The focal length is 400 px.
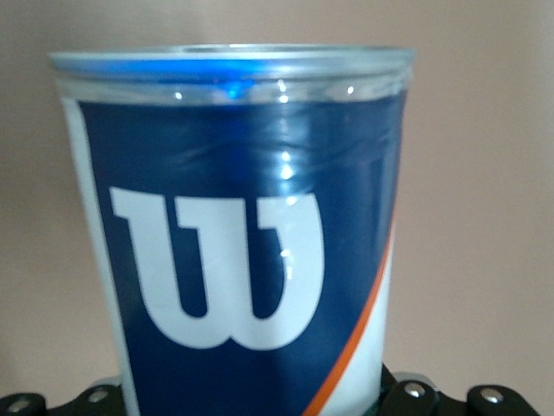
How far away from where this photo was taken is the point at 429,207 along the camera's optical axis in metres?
0.273

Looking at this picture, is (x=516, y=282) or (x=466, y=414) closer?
(x=466, y=414)

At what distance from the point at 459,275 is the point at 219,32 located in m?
0.231

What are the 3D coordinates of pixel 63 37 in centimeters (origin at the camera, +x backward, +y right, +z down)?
(-21.6, -11.5, -9.2)

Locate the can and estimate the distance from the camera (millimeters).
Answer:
[249, 261], 81 millimeters

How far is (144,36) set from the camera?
226mm

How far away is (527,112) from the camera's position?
0.292 meters

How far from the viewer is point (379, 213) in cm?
10.8

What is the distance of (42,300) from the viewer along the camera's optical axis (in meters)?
0.219

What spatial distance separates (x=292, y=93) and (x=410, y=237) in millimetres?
215

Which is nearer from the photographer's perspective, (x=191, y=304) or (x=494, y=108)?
(x=191, y=304)

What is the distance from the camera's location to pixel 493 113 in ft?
0.934

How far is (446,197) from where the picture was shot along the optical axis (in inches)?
10.89

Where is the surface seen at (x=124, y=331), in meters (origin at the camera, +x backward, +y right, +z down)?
(-0.093, -0.035, 0.028)

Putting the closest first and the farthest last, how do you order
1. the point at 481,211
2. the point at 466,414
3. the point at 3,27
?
the point at 466,414, the point at 3,27, the point at 481,211

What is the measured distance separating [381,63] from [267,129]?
10.7 cm

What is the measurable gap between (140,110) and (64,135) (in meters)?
0.168

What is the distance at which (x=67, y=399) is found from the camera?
223 mm
